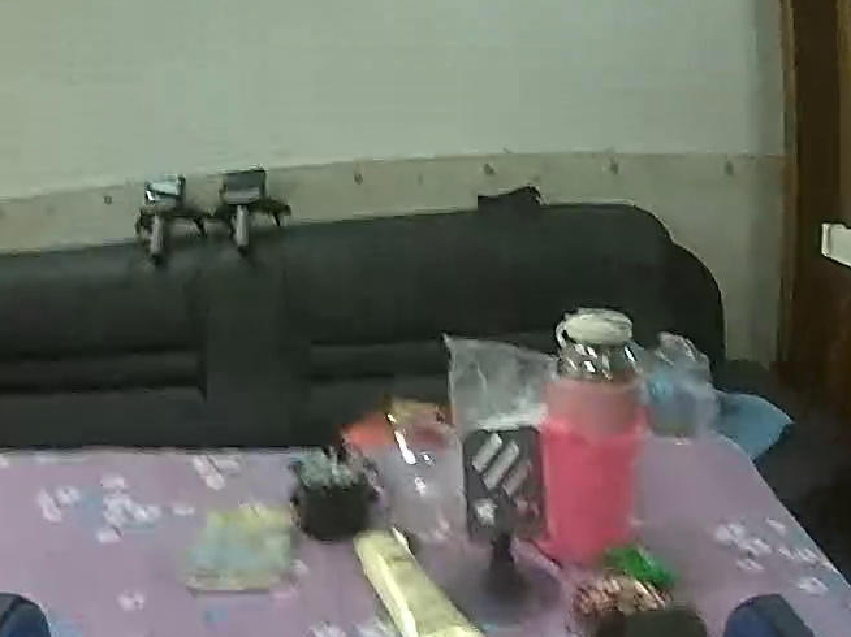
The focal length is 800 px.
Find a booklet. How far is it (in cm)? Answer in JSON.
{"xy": [246, 549], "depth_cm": 63.5}
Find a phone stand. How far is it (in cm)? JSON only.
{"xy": [506, 503], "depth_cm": 54.8}
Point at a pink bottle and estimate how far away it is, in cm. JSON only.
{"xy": [595, 450], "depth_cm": 55.0}
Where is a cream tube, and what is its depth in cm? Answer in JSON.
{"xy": [422, 612], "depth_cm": 52.2}
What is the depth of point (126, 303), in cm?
158.1
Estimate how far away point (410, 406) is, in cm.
146.1
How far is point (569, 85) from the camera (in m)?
1.708
